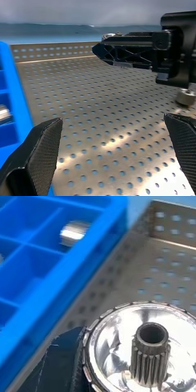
- dist point 80,332 to point 3,383 in millimetres?
- roughly 123 millimeters
- For this image, is point 61,227 less than 200 millimeters away from the camera?
- no
- Which one is more distant from the lens: point 3,383 or point 80,332?
- point 3,383
- How far would I have to move to get from point 107,217 to the small shiny metal roller at 150,375 in a straight line in millimetres?
- roughly 223 millimeters
